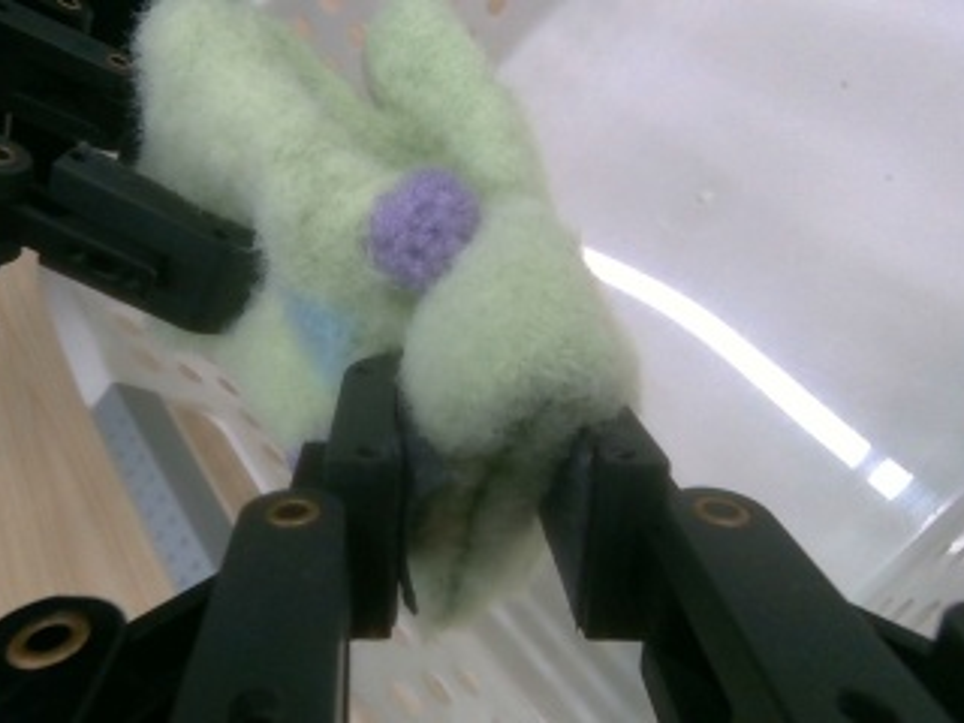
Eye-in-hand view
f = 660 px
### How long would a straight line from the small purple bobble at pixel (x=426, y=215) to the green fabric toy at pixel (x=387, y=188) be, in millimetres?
~7 mm.

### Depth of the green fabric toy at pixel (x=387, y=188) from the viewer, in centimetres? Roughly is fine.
~9 cm.

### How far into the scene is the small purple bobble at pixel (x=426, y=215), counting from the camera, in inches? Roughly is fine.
~3 in.

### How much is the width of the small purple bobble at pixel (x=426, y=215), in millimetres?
~12 mm.

